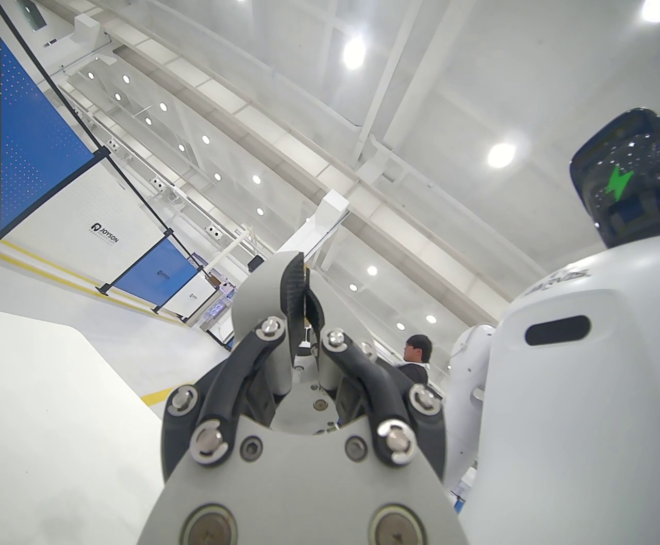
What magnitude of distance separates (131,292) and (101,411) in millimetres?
3597

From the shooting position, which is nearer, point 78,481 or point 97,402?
point 78,481

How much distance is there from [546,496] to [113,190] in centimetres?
304.3

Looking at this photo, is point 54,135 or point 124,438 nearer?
point 124,438

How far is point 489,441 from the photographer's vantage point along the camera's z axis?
0.817ft

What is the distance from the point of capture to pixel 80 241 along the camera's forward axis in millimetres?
2271

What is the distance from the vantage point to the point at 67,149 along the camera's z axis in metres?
1.678

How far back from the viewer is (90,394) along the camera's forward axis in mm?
445

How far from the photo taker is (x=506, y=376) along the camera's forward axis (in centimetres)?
26.2

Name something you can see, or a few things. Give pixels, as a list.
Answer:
- ceiling (465, 77)

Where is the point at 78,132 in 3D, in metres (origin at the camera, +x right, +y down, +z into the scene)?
(-1.748, -1.067, 1.692)

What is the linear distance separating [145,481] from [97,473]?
0.082 m

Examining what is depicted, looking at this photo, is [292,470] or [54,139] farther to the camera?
[54,139]

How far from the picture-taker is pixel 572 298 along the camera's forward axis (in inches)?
8.68

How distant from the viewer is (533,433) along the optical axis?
0.204 meters

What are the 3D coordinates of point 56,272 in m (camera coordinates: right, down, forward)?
(-2.465, -0.031, 2.220)

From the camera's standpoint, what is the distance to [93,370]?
20.18 inches

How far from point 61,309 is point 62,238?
28.85 inches
